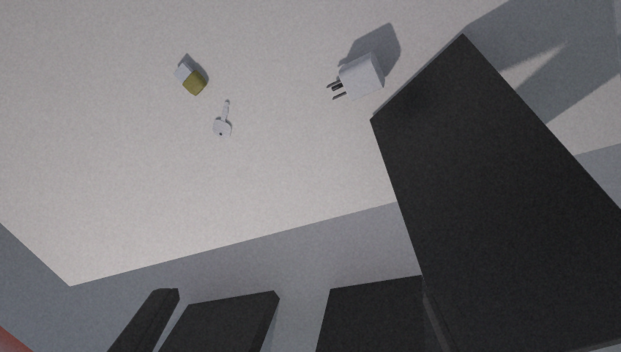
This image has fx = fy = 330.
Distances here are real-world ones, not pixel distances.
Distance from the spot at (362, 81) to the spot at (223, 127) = 18.1 centimeters
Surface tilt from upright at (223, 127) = 90°
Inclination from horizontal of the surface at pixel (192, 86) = 2°
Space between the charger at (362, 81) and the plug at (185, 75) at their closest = 14.0 centimeters
